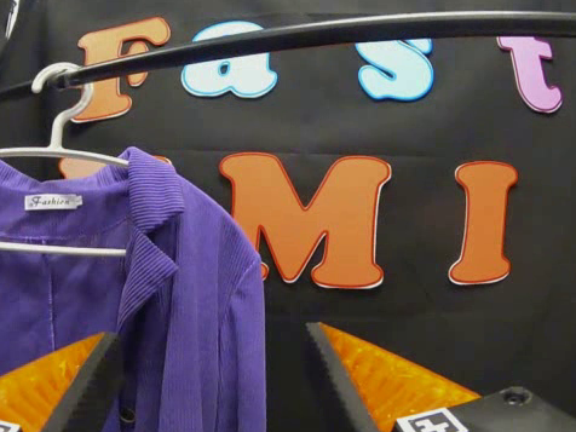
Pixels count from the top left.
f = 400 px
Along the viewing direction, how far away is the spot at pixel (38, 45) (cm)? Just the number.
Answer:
94.5
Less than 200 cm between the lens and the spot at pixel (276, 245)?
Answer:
Yes.
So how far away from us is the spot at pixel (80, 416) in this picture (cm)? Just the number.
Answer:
9.1
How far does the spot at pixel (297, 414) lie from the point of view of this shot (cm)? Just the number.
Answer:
78.7
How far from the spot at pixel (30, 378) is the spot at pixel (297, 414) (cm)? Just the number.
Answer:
83.5
